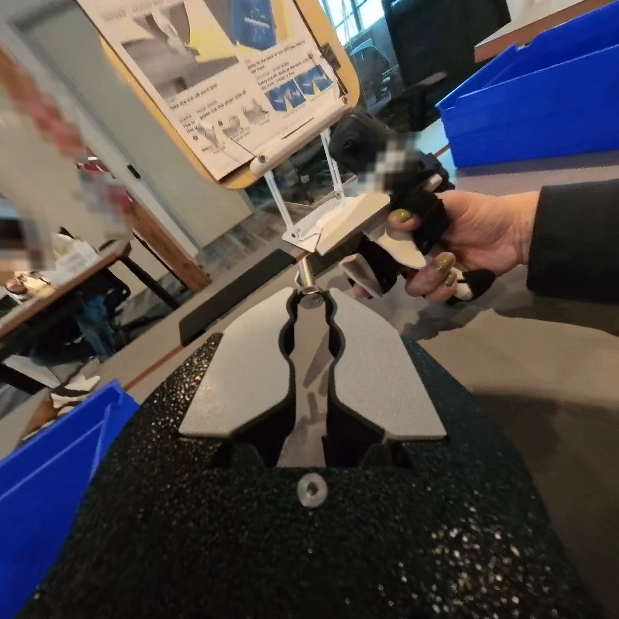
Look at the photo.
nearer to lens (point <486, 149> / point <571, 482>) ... point <571, 482>
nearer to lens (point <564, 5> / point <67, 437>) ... point <67, 437>
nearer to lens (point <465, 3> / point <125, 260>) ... point <465, 3>
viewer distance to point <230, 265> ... 267cm
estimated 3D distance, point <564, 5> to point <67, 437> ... 107cm
